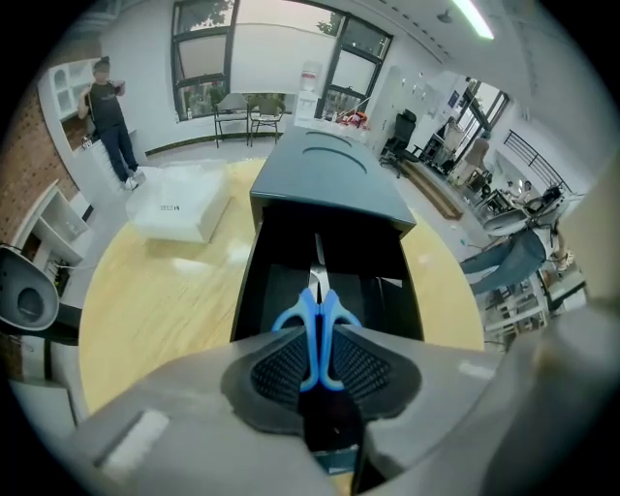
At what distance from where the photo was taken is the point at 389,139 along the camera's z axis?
2.17 meters

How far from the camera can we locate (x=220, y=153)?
158.1cm

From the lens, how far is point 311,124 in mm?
1876

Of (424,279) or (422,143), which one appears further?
(422,143)

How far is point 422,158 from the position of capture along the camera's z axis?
108.75 inches

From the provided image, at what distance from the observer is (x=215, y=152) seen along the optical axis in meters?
1.58

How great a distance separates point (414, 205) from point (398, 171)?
99.6 cm

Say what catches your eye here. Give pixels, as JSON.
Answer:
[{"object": "dark teal box", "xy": [329, 179]}]

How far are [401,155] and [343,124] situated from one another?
1.19 metres

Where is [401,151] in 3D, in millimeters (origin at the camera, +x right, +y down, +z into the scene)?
(1517, -1754, 2033)

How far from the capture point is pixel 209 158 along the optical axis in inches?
58.29

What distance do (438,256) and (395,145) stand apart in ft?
9.35

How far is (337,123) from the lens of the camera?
2.17 meters

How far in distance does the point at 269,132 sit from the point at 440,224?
3.09m

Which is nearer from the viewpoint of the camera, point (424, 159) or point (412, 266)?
point (412, 266)

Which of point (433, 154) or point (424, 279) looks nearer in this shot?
point (424, 279)

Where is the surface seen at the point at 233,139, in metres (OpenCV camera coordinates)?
(-1.346, -1.893, 1.903)

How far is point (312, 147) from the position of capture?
0.17 m
